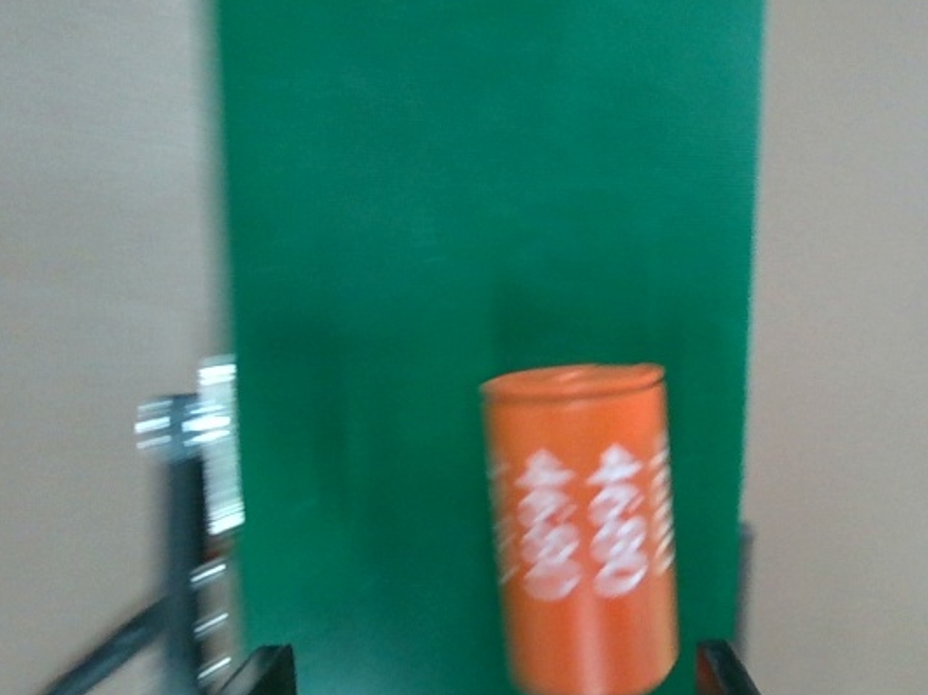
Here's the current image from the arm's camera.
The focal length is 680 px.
how far left-right is the orange cylinder relative to the hand
Report lengths in centimeters.
right by 1.9cm
Vertical offset of the orange cylinder w.r.t. gripper axis, tool frame.
Options: down by 5.2cm | up by 5.2cm
up by 5.2cm
The orange cylinder — depth?
Options: 7.5cm | 16.1cm
16.1cm
